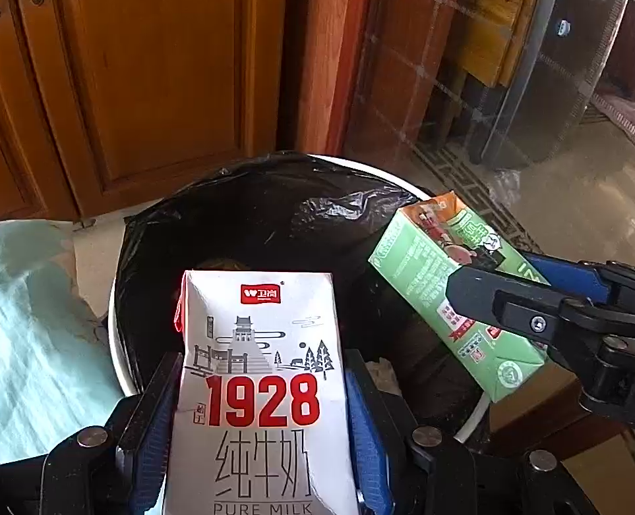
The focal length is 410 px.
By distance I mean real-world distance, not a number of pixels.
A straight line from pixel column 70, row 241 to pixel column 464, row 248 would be 292 mm long.
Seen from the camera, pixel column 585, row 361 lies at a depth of 92 mm.
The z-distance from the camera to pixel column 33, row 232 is 259 mm.
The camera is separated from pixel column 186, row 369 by 100 mm.
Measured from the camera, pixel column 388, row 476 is 71 mm away.
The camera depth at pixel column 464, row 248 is 159 mm.
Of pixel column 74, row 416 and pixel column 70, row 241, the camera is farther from pixel column 70, row 241.
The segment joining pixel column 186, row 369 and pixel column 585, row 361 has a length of 110 mm.
